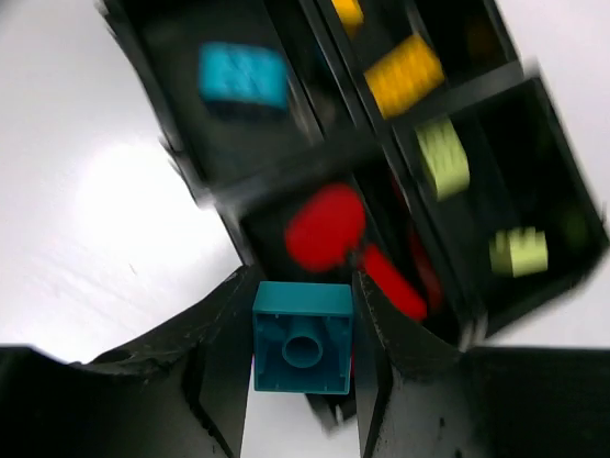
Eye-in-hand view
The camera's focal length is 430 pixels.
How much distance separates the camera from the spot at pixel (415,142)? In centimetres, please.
27.8 centimetres.

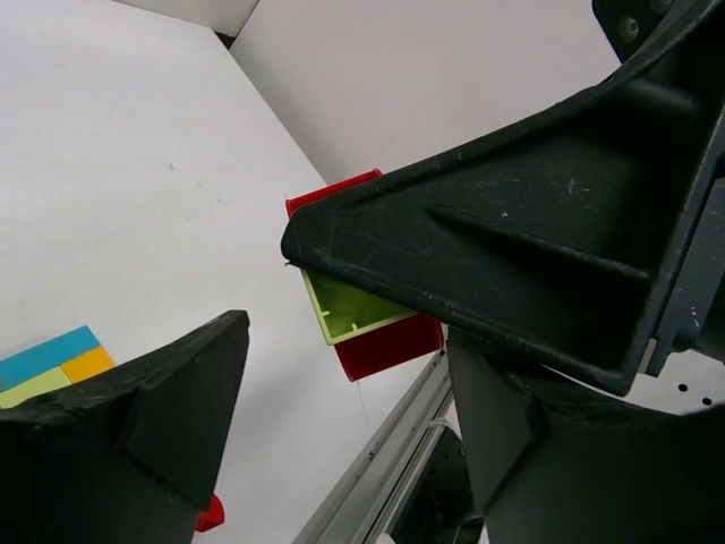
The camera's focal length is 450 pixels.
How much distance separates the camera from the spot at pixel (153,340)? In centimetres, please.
39.5 centimetres.

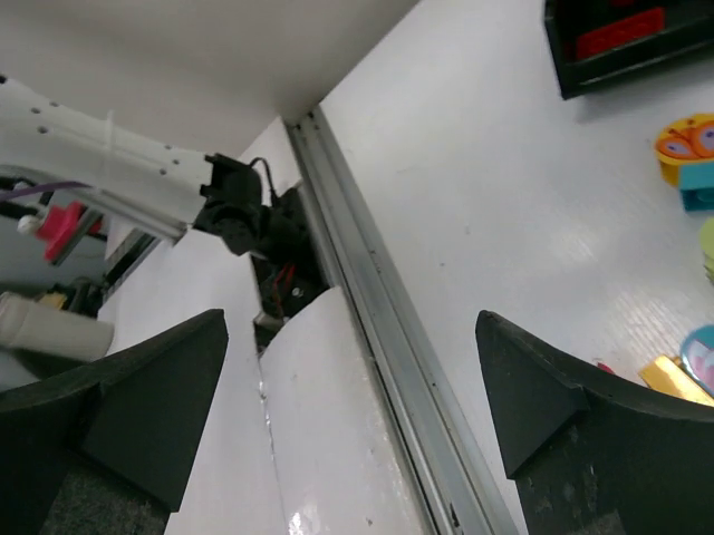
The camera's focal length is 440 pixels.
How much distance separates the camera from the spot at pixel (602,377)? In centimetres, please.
8.8 centimetres.

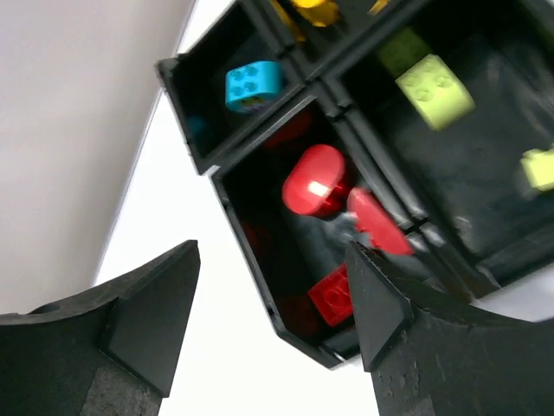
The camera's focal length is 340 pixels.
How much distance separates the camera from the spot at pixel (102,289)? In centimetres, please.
9.1 centimetres.

